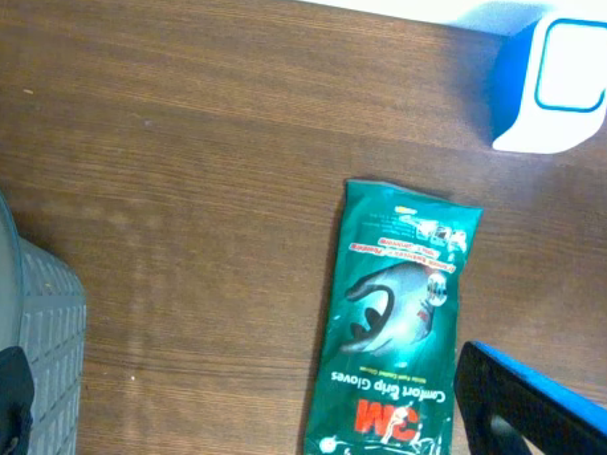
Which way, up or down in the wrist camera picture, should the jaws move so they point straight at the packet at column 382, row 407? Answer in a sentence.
In this camera frame, the fingers aim at the packet at column 382, row 407 once they move down.

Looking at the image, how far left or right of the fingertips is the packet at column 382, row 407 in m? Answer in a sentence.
Seen from the wrist camera, the packet at column 382, row 407 is offset from the fingertips by 0.130 metres to the right.

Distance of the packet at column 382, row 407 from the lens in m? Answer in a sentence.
From the viewpoint of this photo, the packet at column 382, row 407 is 0.408 metres away.

